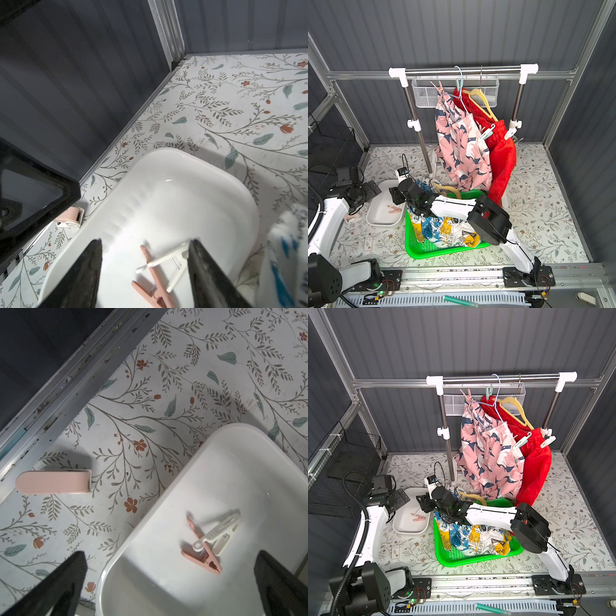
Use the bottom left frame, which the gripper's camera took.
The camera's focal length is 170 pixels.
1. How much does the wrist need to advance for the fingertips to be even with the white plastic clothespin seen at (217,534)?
Approx. 0.094 m
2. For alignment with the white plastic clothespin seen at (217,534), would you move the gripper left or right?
Right
